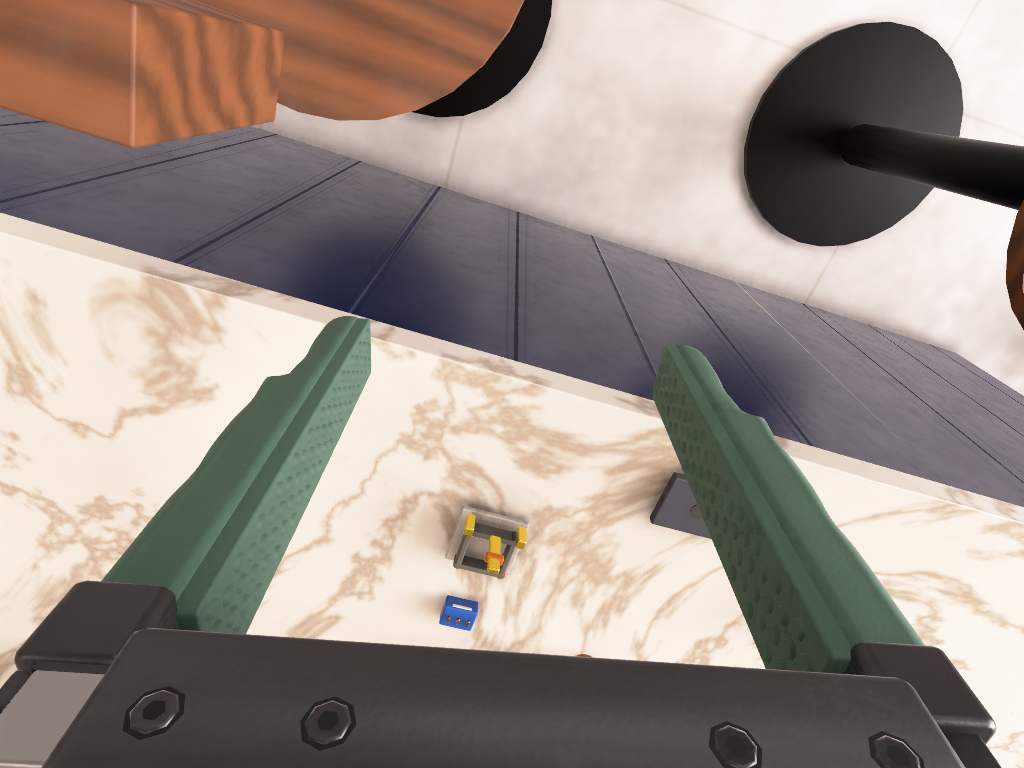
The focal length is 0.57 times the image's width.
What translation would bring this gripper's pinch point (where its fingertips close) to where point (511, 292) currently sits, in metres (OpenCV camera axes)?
(-0.002, -0.122, 0.667)

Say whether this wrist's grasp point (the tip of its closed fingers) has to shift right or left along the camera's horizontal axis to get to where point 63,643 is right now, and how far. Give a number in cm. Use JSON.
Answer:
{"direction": "left", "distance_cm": 5.0}

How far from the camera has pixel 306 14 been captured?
526 mm

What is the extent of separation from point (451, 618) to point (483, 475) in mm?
170

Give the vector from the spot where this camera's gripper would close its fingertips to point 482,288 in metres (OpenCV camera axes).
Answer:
(-0.041, -0.124, 0.645)

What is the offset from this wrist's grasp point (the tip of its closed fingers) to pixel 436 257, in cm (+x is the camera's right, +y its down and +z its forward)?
(-11.2, -17.8, 70.1)

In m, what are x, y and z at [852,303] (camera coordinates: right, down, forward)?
(0.823, -0.195, 1.434)

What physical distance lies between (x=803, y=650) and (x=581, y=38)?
1.323 metres

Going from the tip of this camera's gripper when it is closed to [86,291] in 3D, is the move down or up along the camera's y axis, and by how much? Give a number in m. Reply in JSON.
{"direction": "up", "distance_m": 0.064}

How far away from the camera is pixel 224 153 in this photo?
100.8cm

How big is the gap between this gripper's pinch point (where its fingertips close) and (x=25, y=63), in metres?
0.266

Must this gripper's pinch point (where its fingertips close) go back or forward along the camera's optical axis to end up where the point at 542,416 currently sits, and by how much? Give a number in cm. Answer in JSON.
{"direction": "forward", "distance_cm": 33.8}

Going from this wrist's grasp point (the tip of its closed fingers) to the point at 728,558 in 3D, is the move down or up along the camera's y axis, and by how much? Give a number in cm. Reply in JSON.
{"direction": "down", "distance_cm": 4.0}

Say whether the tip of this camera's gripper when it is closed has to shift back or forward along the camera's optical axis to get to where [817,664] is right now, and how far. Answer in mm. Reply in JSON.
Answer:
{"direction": "back", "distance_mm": 88}

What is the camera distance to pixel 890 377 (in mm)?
1073

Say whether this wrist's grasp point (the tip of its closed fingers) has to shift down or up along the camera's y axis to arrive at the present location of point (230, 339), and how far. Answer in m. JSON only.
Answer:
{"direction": "up", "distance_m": 0.028}

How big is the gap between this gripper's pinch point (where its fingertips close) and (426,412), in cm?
34.7

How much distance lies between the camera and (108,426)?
51.5cm

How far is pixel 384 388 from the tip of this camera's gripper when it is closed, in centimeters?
34.4

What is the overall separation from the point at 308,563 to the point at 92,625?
562 millimetres
